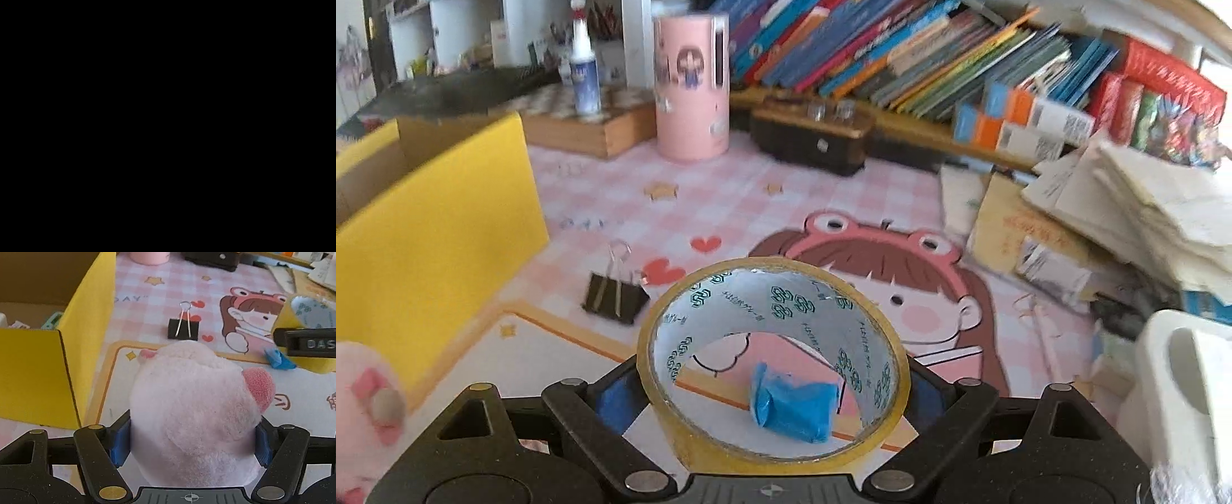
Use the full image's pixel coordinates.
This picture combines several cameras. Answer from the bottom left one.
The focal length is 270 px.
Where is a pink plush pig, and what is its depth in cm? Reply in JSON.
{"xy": [195, 414], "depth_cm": 11.2}
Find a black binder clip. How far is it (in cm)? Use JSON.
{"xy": [183, 327], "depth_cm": 35.8}
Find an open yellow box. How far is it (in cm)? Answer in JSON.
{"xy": [11, 353], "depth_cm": 15.9}
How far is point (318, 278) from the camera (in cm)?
59.9
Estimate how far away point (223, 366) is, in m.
0.127
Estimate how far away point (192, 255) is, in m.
0.555
